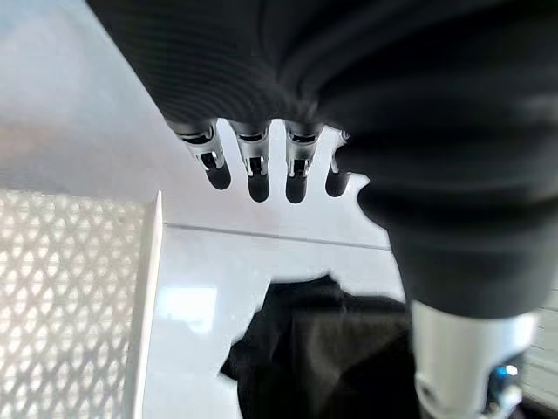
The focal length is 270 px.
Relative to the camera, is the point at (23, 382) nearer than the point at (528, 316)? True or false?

false

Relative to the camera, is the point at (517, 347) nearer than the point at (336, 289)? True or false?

true

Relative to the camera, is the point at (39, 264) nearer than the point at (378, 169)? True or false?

false

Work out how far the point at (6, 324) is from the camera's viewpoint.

22.0 cm

